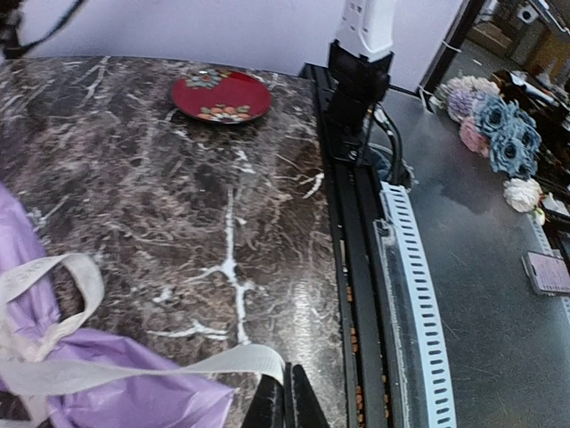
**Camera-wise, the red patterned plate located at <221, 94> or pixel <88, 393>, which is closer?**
pixel <88, 393>

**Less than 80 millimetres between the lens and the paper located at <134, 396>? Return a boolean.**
false

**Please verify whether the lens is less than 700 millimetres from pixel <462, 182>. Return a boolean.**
true

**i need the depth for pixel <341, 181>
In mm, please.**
400

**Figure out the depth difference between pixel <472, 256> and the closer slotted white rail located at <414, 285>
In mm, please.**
49

